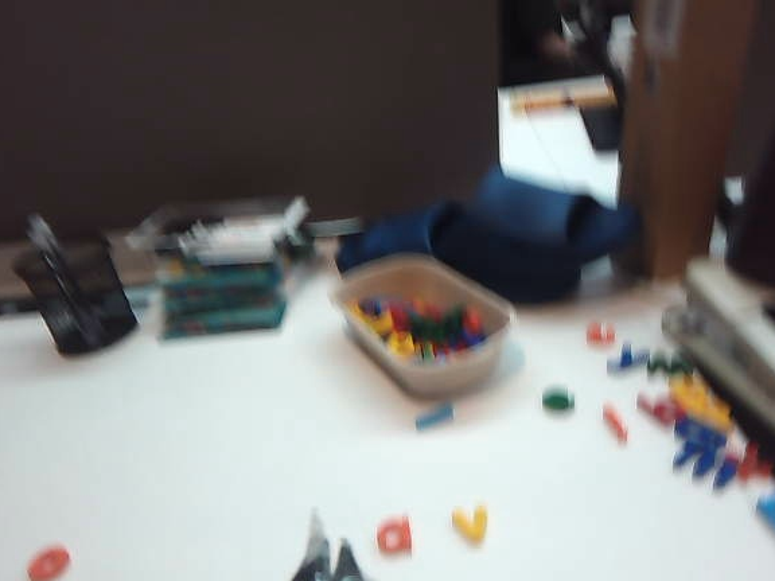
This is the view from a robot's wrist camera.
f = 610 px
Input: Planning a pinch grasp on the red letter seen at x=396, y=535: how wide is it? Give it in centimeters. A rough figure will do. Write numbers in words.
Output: Two centimetres.
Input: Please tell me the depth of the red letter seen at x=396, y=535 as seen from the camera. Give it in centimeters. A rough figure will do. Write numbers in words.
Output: Thirty-eight centimetres.
